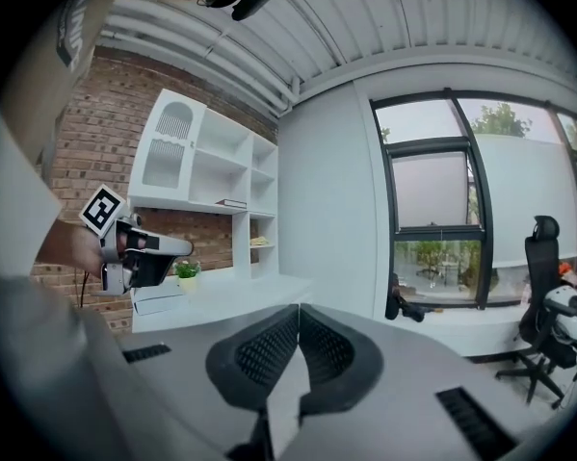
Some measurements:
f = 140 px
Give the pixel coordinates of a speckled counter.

I can't answer that: there isn't a speckled counter in the photo.

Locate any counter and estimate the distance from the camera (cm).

[239, 294], 76 centimeters

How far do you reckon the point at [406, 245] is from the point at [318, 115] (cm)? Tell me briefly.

About 168 centimeters.

